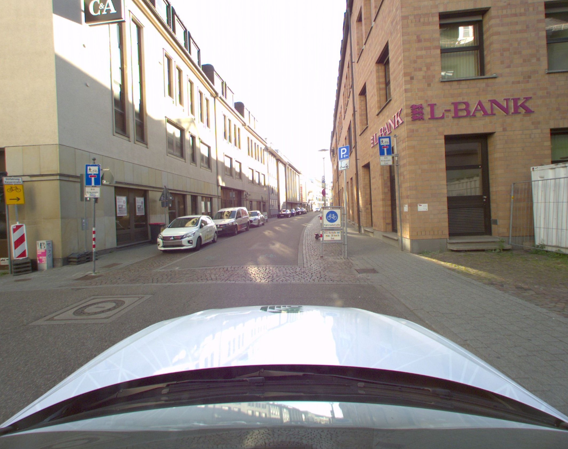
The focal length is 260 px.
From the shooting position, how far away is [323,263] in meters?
7.75

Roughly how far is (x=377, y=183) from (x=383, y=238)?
2328 mm

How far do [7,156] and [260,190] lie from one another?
30877 mm

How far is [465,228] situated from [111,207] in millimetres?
13188

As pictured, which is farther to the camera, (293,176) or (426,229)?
(293,176)

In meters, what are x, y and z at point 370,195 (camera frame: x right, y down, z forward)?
(4.54, -1.55, 13.59)

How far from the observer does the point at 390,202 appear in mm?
10691

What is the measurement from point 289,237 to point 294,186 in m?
57.6

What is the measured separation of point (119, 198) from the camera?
11158mm

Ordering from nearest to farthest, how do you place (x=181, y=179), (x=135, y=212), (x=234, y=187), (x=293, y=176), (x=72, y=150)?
(x=72, y=150)
(x=135, y=212)
(x=181, y=179)
(x=234, y=187)
(x=293, y=176)

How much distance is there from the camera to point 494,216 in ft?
26.9

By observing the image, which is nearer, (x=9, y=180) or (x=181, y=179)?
(x=9, y=180)

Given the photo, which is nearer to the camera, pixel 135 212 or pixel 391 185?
pixel 391 185

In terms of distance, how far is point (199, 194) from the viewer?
19191mm

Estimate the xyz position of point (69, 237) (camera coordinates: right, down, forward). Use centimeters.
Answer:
(-733, 43, 867)

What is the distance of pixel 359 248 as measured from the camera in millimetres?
9650

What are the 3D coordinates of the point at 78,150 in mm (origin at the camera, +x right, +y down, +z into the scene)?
(-7376, -2644, 8932)

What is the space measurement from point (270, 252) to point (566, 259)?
7827 mm

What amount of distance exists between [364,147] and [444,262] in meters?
7.68

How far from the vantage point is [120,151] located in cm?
1102

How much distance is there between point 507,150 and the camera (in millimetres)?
7835

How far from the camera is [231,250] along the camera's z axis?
10.0 meters

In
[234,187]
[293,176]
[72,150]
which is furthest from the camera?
[293,176]
